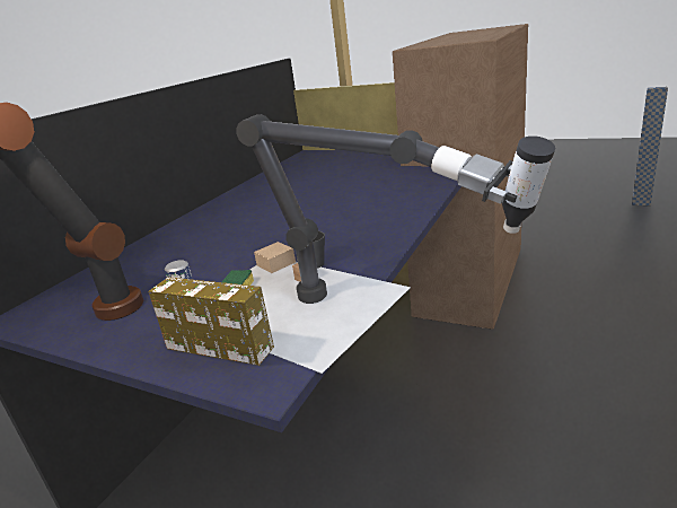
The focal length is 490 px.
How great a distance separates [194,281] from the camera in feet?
3.265

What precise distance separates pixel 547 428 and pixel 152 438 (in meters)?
1.404

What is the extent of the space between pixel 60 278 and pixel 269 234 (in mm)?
623

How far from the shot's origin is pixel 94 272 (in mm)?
1158

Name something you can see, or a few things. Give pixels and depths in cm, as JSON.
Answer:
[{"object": "bottle", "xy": [526, 180], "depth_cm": 83.1}, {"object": "box", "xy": [274, 257], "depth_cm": 129.9}]

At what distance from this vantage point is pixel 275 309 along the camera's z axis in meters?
1.135

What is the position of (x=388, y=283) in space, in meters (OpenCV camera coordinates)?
(0.120, 0.072, 1.179)

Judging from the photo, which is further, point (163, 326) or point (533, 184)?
point (163, 326)

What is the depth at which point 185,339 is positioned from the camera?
100.4cm

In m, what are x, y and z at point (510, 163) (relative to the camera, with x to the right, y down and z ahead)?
(0.320, -0.169, 0.918)

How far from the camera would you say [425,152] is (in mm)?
944

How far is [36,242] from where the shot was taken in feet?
4.440

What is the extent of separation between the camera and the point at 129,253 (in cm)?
156.5

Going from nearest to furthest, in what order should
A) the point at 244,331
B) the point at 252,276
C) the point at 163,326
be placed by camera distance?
the point at 244,331, the point at 163,326, the point at 252,276

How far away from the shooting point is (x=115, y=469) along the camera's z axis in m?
1.669

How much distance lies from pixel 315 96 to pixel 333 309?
1573 millimetres

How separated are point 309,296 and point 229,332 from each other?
0.786 feet

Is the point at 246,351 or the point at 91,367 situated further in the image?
the point at 91,367
